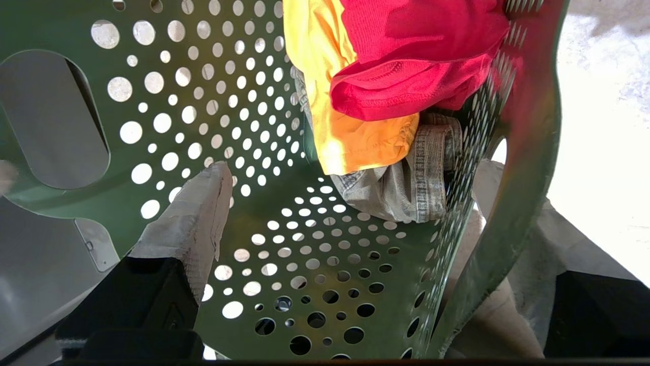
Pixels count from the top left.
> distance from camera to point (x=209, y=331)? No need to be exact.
Approximately 30 cm
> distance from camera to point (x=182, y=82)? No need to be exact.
Approximately 30 cm
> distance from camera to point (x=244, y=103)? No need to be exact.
Approximately 37 cm
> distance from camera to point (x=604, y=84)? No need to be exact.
Approximately 32 cm
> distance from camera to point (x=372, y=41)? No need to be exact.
Approximately 24 cm
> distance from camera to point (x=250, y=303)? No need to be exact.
Approximately 33 cm
